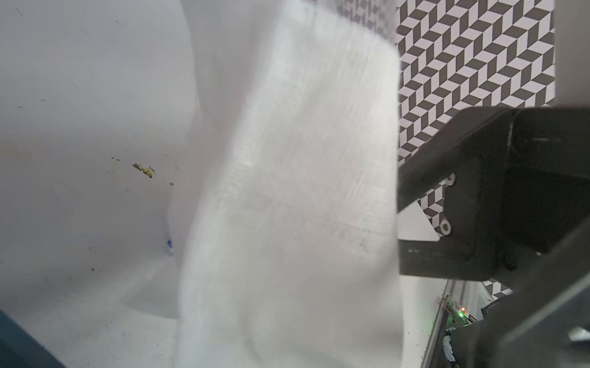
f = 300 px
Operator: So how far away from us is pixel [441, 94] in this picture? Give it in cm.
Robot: 62.0 centimeters.
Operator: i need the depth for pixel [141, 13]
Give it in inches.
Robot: 13.7 inches.
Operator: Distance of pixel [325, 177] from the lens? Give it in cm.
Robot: 6.2 centimeters.
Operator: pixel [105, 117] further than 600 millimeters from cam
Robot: No.
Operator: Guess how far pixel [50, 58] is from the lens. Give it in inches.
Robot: 10.2 inches.
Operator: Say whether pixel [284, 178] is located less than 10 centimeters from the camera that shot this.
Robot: Yes.
